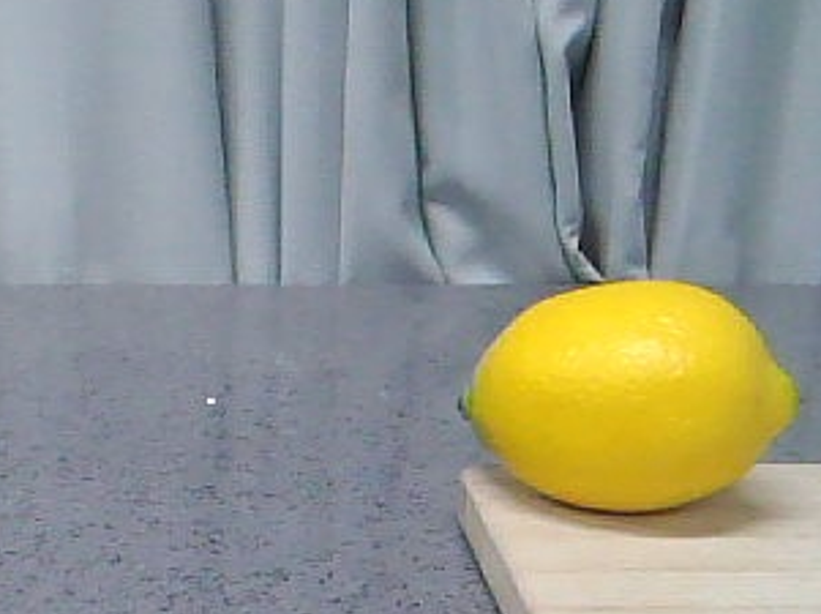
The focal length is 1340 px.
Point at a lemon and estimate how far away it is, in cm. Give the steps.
Location: (631, 394)
Edge pixels: (537, 489), (726, 300)
Size in pixels = sqrt((726 - 537)**2 + (489 - 300)**2) = 267 px
True size ~ 7.4 cm
Distance = focal length * true size / size in pixels = 1340 * 7.4 / 267 = 37.1 cm
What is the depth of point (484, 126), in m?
0.712
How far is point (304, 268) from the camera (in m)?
0.737
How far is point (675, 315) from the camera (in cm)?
37.1
